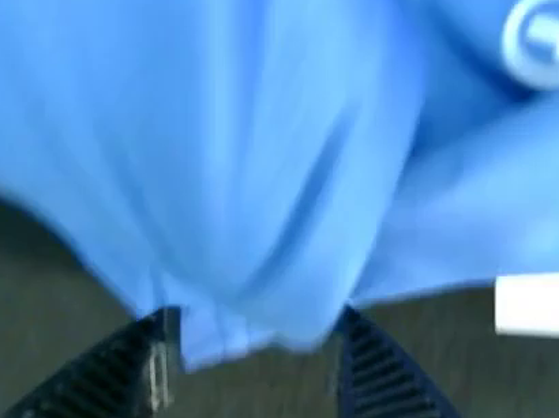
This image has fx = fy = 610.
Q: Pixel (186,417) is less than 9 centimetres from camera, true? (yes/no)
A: No
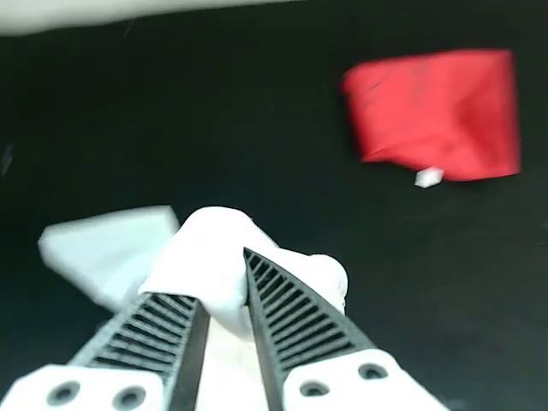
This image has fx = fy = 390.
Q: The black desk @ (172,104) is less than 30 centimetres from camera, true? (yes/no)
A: No
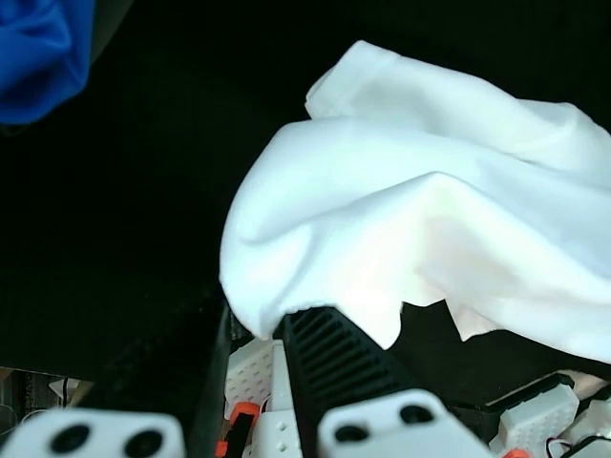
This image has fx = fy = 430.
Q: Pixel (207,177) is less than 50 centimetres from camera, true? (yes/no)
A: Yes
